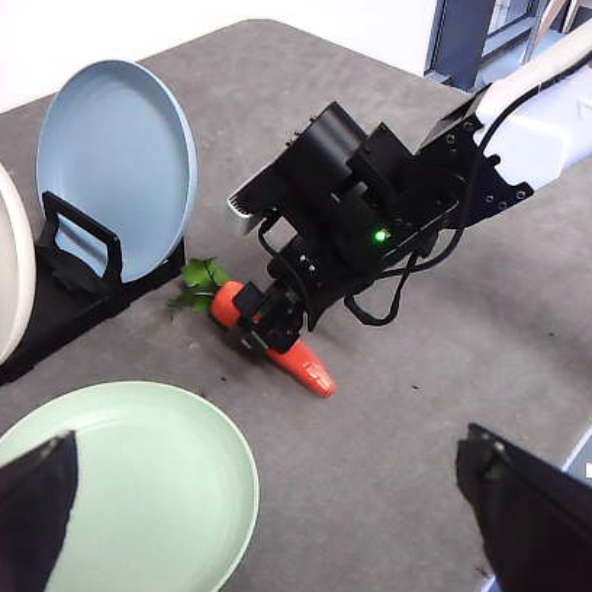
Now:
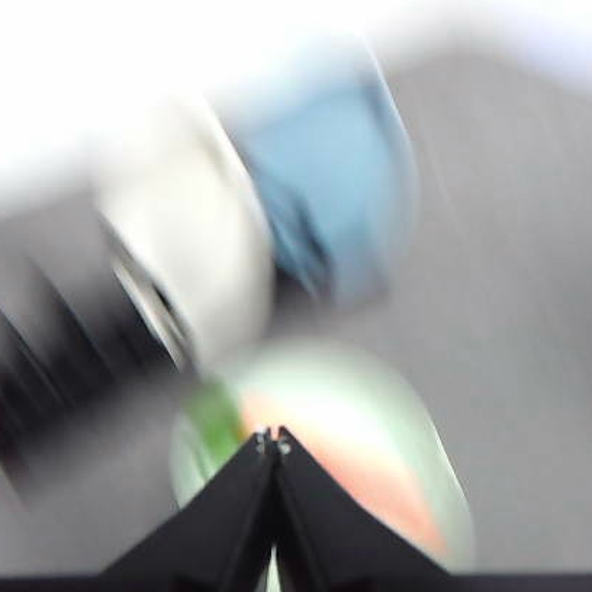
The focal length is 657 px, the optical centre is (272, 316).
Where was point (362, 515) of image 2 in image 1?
on the gripper
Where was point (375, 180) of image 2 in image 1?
[144, 131]
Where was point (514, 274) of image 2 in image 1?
hidden
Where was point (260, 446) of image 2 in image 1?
on the gripper
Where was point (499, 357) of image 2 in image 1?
hidden
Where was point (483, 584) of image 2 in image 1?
on the gripper
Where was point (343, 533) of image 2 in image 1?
on the gripper
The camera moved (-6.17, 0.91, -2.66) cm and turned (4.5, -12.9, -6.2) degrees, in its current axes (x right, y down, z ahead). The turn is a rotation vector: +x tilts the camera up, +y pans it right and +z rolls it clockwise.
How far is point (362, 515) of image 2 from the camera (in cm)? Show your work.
Same point in image 1: it moves with the camera, so can't triangulate
Depth by eye ≈ 9.4 cm
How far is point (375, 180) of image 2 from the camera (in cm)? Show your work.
Same point in image 1: (144, 131)
Lens distortion: small
Without the rotation = (144, 131) rotated by (-4.5, 12.9, 6.2) degrees = (311, 184)
Parallax in x = 311 - 375 = -64 px
Pixels from centre = 311 - 272 = 39 px
Depth = (focal length * move right - pixels from centre * move ahead) / parallax = (657 * (-6.17) - 39 * (-2.66)) / (-64) = (-4053.69 - (-103.74)) / (-64) = -3949.95 / (-64) = 61.7 cm
